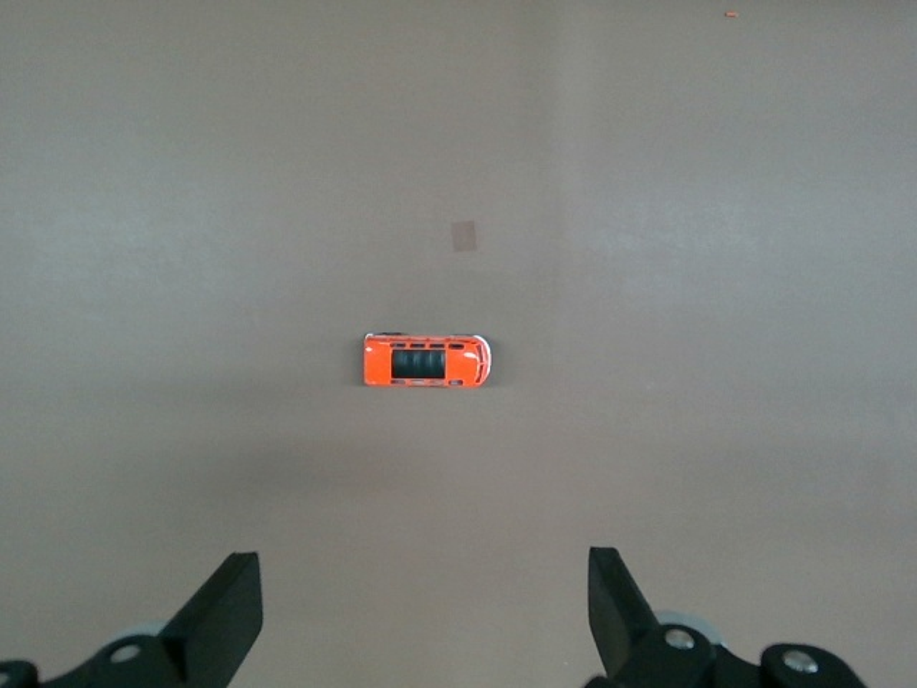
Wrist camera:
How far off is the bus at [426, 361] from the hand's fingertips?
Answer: Around 14.2 inches, I'd say.
